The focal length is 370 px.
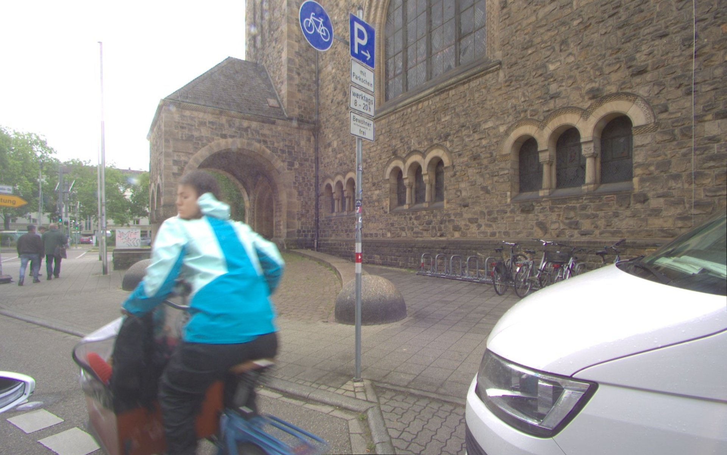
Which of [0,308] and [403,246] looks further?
[403,246]

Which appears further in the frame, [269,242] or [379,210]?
[379,210]

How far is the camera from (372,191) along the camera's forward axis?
50.4 ft

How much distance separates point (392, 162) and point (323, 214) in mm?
5815

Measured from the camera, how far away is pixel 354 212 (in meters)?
17.0

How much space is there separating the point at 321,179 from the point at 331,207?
1.45 m

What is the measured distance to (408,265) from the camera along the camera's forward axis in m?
13.3

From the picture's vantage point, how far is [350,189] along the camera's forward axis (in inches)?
679

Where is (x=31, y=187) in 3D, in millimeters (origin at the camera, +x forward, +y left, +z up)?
(72574, 64898, 8794)

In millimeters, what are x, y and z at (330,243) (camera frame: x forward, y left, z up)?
(18072, 1618, -424)

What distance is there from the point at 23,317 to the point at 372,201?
11141 millimetres

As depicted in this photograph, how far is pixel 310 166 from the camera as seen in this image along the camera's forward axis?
19183 mm

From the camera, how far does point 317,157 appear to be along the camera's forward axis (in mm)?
19294

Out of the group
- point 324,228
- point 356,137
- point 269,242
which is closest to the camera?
point 269,242

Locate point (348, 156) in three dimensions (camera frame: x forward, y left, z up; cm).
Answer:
(1703, 71, 345)

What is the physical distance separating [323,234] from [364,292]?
12.8 meters

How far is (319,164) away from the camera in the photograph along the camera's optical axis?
63.2ft

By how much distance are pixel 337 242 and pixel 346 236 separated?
2.14 feet

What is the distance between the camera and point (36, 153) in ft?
256

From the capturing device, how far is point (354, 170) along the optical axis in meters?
16.4

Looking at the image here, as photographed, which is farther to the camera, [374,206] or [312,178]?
[312,178]

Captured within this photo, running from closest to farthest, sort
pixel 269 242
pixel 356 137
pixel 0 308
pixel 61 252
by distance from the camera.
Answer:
pixel 269 242 → pixel 356 137 → pixel 0 308 → pixel 61 252

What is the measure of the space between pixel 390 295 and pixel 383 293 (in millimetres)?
133
